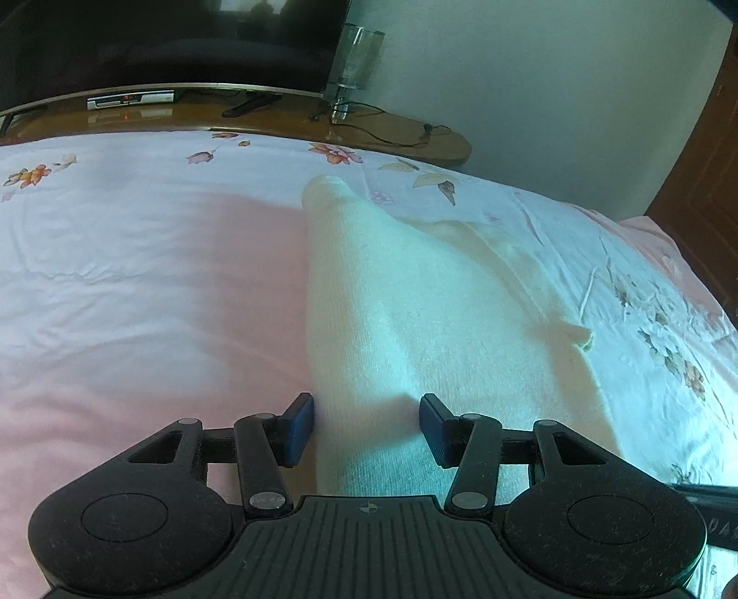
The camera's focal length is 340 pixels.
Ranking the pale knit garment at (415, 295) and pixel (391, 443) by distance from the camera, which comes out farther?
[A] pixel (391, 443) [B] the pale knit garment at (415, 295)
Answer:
[B]
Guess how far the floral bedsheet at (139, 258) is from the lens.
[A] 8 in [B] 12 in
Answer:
[A]
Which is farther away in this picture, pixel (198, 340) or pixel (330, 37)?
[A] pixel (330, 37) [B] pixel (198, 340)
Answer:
[A]
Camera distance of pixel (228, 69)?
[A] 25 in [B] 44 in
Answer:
[A]
